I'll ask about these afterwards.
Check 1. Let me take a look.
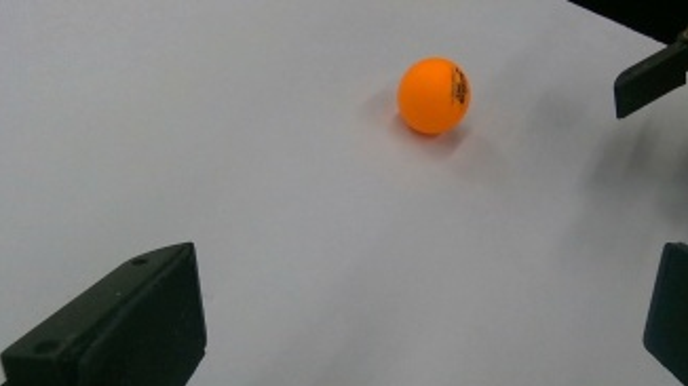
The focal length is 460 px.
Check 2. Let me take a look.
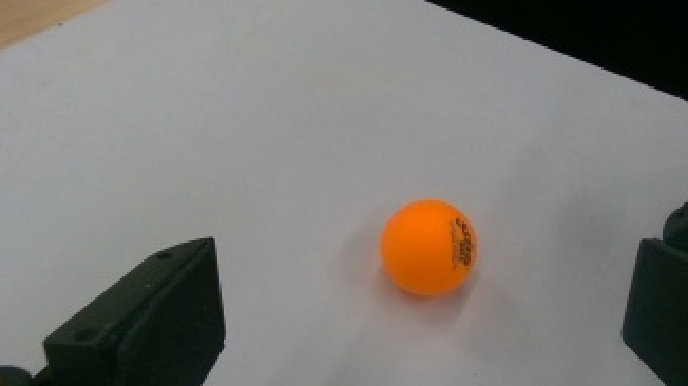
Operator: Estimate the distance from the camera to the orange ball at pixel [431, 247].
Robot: The distance from the camera to the orange ball at pixel [431, 247] is 17.6 centimetres.
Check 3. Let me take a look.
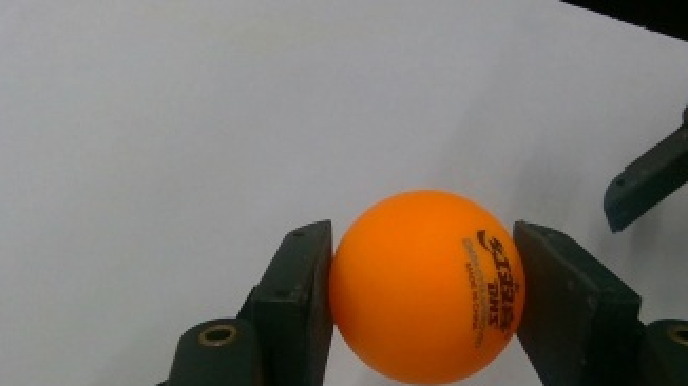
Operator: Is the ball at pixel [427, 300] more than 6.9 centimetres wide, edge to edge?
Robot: Nope
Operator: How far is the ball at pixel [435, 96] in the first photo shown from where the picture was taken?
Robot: From where the picture was taken, the ball at pixel [435, 96] in the first photo shown is about 23.7 centimetres away.
